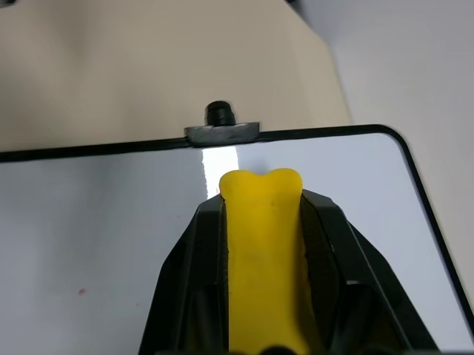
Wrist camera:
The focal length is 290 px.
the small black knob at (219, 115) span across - 1.1 cm
